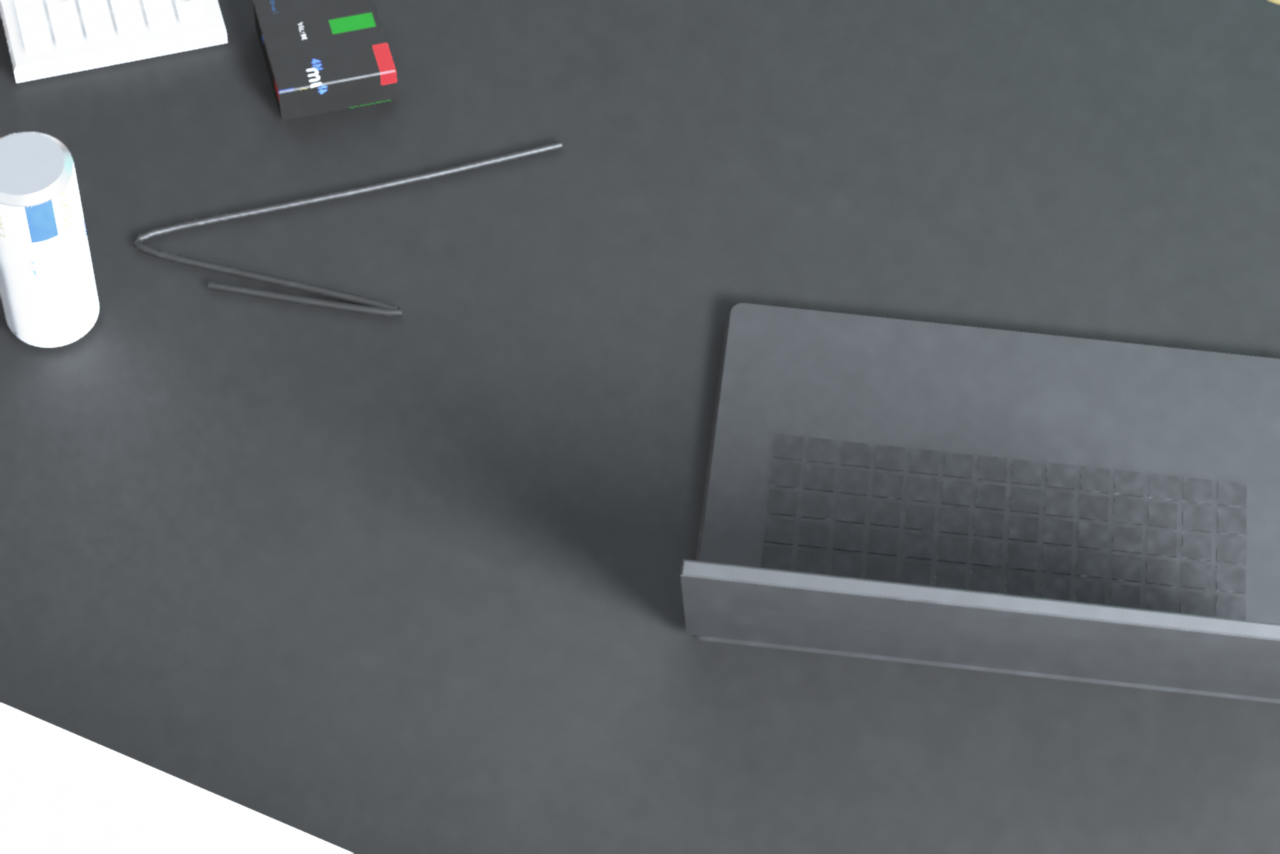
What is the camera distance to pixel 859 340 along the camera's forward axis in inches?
74.20

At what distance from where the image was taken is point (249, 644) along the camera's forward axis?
69.67 inches

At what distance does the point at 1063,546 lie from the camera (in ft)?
5.919

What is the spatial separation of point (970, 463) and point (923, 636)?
0.605ft

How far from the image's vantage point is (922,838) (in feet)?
5.607

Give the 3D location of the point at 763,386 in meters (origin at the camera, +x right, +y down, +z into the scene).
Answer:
(0.070, -0.023, 1.864)

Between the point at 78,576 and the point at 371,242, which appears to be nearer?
the point at 78,576

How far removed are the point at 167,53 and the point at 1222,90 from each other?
0.647 m

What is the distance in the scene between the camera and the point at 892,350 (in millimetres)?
1881

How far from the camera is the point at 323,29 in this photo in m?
1.998

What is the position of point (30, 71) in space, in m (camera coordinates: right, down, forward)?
(-0.369, -0.215, 1.995)

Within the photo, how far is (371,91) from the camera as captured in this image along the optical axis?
198.8cm

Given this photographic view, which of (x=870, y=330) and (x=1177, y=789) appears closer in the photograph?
(x=1177, y=789)

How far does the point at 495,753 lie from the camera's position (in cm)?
173.3

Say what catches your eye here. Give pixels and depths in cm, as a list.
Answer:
- laptop (993, 502): 181.9 cm

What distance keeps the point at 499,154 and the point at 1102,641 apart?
54.3cm

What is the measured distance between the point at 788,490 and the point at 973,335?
155mm

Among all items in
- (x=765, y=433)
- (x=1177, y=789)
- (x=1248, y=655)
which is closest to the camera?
(x=1248, y=655)
